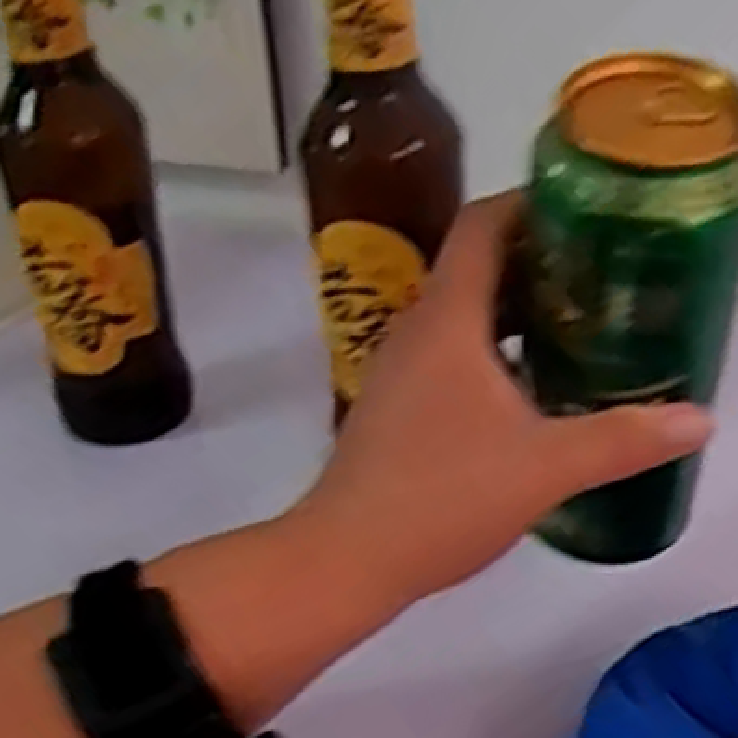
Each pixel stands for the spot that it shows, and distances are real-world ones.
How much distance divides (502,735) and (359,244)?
0.203 meters

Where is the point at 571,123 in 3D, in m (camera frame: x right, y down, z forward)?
(0.055, -0.066, 0.333)

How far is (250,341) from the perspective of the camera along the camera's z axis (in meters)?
0.721

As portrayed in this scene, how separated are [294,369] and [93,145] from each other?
0.173m

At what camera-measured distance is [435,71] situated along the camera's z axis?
1.646ft

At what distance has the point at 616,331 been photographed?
349mm

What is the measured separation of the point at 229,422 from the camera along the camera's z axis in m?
0.627

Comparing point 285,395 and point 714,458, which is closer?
point 714,458

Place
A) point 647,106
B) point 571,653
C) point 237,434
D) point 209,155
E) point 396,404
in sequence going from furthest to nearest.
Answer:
1. point 209,155
2. point 237,434
3. point 571,653
4. point 396,404
5. point 647,106

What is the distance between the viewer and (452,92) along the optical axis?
1.685ft

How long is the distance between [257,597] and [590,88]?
0.554 feet

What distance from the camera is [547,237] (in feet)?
1.118

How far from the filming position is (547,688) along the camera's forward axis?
16.65 inches

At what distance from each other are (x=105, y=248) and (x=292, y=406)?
13.8 cm

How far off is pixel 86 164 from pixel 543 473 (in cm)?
32.1

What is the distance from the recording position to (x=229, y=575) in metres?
0.352

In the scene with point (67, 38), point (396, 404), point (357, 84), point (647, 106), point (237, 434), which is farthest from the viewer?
point (237, 434)

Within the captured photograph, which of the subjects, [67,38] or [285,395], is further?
[285,395]

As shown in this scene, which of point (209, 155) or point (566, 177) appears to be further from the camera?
point (209, 155)

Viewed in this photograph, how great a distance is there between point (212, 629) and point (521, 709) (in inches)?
5.08

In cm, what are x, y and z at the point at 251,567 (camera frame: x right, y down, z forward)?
(-3.4, 5.7, 35.1)

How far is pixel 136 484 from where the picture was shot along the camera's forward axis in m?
0.636

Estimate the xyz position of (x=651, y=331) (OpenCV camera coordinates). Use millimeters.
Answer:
(80, -11, 346)
